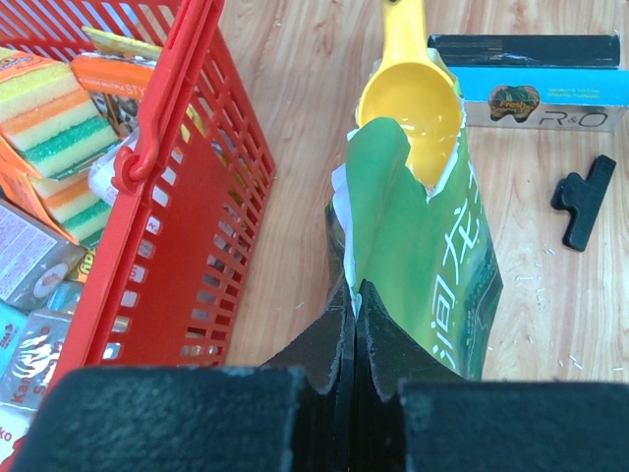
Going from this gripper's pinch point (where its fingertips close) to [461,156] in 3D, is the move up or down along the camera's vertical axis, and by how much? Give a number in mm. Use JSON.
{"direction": "up", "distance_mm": 59}

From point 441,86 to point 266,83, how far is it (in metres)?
0.348

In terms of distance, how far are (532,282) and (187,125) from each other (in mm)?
332

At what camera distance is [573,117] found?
15.73 inches

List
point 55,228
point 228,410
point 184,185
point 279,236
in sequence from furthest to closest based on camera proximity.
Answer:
1. point 279,236
2. point 55,228
3. point 184,185
4. point 228,410

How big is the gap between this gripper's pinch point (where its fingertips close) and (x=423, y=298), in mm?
59

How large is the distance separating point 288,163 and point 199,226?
0.609 feet

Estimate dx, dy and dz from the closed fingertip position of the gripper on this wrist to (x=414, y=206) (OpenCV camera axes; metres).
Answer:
(0.028, -0.032, 0.030)

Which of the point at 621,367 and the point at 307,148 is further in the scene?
the point at 307,148

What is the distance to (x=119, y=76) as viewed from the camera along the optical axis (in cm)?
36.3

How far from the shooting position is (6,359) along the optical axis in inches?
14.88

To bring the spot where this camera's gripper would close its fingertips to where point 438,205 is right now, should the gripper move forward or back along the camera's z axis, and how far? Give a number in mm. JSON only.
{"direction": "forward", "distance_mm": 50}

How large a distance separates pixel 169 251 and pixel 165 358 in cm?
8.1

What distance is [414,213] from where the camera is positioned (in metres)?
0.179

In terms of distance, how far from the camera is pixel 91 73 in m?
0.372

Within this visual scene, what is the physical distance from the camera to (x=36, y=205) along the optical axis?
0.398m

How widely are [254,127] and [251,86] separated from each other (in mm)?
161

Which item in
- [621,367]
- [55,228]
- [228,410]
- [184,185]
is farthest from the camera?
[55,228]

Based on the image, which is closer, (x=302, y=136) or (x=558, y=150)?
(x=558, y=150)

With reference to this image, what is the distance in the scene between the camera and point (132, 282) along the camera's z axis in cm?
26.3

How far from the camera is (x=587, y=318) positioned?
368 millimetres

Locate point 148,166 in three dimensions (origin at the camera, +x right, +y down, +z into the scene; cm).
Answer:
(-8.6, -3.6, 23.3)

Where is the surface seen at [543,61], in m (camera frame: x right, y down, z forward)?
(0.227, -0.174, 0.399)

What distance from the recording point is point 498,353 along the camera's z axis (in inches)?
14.95

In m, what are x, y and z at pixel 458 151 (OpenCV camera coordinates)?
(0.071, -0.042, 0.204)

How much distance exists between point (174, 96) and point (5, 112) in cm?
17.6

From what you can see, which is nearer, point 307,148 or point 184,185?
point 184,185
